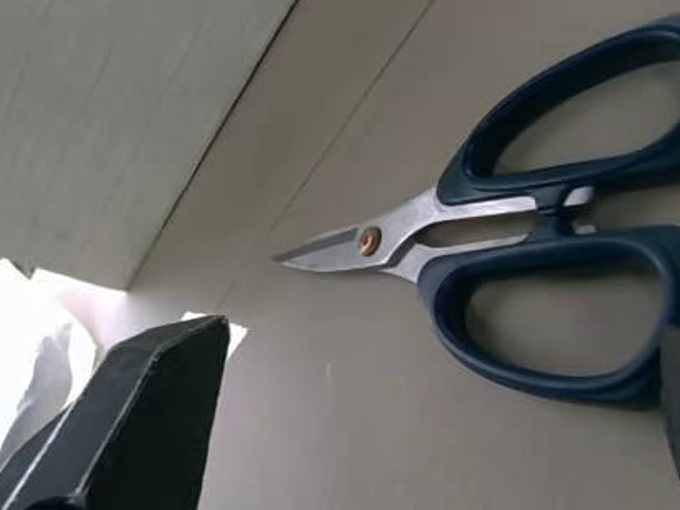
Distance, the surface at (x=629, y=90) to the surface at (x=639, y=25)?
15 millimeters.

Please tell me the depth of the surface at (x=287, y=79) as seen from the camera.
300 millimeters.

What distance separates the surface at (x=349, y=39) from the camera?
268 millimeters.

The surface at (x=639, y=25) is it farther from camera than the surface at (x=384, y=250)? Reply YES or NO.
NO.

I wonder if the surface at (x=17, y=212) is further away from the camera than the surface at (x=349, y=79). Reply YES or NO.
YES.

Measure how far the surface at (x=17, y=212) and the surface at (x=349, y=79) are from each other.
190 millimeters.

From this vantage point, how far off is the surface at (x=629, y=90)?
157 millimeters.

